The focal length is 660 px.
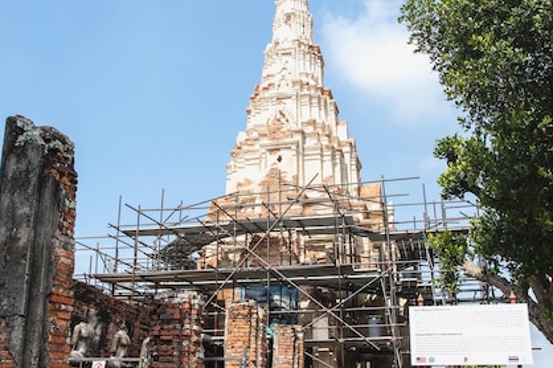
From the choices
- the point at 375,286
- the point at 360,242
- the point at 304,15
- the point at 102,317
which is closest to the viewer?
the point at 102,317

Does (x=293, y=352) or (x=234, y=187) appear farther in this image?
(x=234, y=187)

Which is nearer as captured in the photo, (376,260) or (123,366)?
(123,366)

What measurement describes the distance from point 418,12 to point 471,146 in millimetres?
3026

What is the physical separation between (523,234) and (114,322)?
26.6 ft

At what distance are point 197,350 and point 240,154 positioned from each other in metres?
18.3

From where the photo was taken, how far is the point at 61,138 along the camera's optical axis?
647 centimetres

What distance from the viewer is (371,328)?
20.6 m

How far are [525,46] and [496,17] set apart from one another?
75 centimetres

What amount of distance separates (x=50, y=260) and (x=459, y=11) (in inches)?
354

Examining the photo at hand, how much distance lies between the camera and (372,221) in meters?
24.7

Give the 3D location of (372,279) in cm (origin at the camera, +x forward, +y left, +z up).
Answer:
(1788, -260, -259)

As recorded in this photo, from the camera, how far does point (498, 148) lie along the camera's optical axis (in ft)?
36.9

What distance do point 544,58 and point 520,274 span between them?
12.5 ft

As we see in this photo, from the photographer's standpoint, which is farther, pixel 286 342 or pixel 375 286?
pixel 375 286

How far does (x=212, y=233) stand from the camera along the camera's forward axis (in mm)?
19682

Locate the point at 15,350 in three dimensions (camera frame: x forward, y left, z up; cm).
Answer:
(575, 226, -143)

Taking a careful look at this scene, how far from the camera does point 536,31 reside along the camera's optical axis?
1123 cm

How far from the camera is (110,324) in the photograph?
1341cm

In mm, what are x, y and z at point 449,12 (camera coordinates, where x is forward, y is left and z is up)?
(12145, -3243, 3216)

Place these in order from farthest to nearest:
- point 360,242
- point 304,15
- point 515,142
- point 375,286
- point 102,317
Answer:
point 304,15, point 360,242, point 375,286, point 102,317, point 515,142

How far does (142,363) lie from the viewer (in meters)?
8.38

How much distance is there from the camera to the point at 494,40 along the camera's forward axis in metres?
11.7
